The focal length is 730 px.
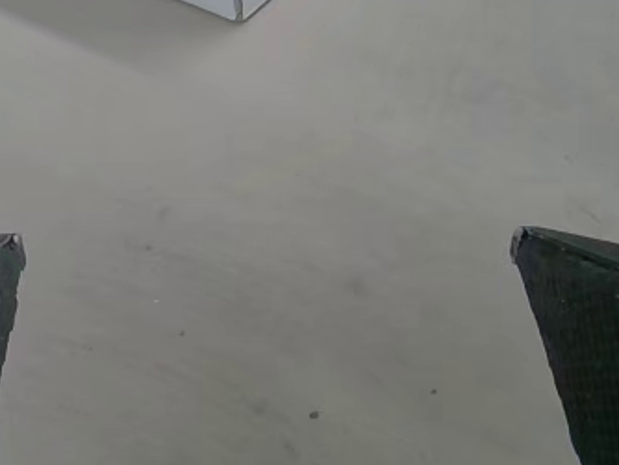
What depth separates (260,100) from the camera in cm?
21.2

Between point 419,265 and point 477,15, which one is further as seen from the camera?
point 477,15

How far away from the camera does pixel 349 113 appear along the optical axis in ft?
0.673

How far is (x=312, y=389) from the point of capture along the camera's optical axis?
154 mm

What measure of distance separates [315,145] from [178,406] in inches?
3.17

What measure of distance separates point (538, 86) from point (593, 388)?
134 mm

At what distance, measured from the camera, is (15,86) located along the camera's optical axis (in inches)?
9.02

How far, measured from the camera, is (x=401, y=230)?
17.8 cm

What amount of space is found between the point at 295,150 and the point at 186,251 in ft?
0.137

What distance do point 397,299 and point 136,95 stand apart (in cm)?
10.6

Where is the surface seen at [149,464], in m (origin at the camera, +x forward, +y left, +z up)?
(0.147, 0.033, -0.047)

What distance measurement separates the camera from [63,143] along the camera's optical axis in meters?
0.209

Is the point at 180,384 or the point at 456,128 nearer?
the point at 180,384

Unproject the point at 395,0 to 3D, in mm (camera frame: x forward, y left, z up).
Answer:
(234, -27, 74)

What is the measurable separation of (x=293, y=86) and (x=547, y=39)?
0.244 feet

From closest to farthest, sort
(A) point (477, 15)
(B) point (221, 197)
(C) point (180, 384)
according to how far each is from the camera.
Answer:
(C) point (180, 384), (B) point (221, 197), (A) point (477, 15)

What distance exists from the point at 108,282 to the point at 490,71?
0.121 meters

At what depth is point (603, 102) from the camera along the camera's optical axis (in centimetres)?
19.9

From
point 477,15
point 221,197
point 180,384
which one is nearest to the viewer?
point 180,384

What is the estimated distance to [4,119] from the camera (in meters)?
0.219

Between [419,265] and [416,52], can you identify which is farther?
[416,52]

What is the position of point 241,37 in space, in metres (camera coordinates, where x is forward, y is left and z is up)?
(0.232, 0.022, 0.062)

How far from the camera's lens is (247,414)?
5.98 inches
